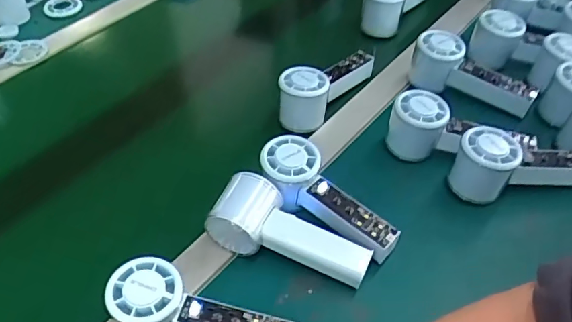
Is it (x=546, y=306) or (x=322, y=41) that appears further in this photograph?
(x=322, y=41)

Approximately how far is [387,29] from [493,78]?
19.6cm

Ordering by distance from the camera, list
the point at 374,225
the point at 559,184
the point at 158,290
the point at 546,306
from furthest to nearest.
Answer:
1. the point at 559,184
2. the point at 374,225
3. the point at 158,290
4. the point at 546,306

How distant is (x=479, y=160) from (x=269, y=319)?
251mm

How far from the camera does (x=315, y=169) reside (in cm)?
49.3

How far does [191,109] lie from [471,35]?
1.819ft

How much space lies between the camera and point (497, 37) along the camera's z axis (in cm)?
67.9

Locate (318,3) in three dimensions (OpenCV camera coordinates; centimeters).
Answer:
(5.6, -26.9, 88.3)

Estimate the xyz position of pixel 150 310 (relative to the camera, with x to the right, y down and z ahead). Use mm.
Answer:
(-103, 113, 393)

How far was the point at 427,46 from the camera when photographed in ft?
2.083

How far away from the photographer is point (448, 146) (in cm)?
55.8

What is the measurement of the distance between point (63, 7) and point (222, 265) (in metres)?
0.546

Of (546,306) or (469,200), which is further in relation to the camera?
(469,200)

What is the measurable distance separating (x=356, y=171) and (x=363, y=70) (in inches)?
6.77

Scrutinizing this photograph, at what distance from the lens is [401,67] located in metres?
0.716

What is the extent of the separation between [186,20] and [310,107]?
2.490 ft

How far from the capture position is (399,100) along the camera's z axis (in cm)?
56.0

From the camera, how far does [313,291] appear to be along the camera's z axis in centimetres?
46.9

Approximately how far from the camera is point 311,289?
470 mm

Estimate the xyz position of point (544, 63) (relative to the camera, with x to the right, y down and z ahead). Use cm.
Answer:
(31.7, -12.0, 63.4)

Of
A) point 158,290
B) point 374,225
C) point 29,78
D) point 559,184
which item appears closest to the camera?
point 158,290

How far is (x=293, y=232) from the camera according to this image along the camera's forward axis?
0.475m

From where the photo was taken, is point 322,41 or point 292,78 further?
point 322,41
